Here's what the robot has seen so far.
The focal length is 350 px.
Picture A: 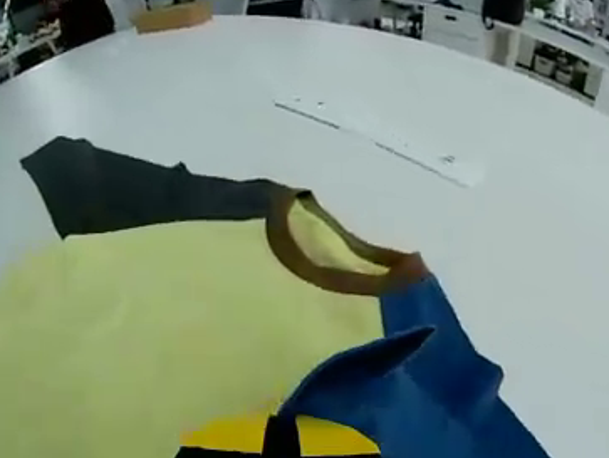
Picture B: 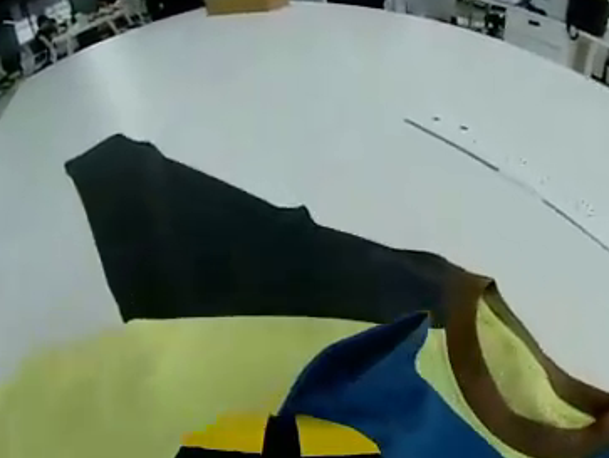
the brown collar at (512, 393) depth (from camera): 14.7 cm
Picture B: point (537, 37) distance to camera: 149.3 cm
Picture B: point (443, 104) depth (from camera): 39.6 cm
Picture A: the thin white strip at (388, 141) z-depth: 39.5 cm
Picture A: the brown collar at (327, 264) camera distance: 25.2 cm
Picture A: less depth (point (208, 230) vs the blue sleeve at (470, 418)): the blue sleeve at (470, 418)
